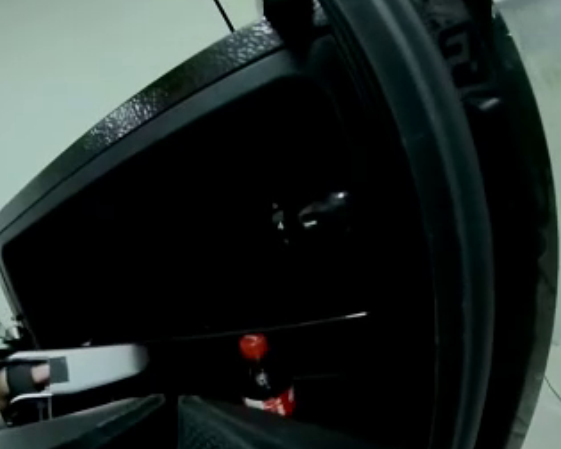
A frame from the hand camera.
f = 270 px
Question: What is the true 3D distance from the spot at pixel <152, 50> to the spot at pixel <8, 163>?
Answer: 65.5 centimetres

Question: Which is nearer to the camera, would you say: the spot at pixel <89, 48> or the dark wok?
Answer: no dark wok in view

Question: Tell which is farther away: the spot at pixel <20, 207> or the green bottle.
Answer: not in view

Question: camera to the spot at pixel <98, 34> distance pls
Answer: 75.1 centimetres

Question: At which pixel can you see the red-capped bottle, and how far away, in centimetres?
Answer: <253, 348>, 23.7 centimetres

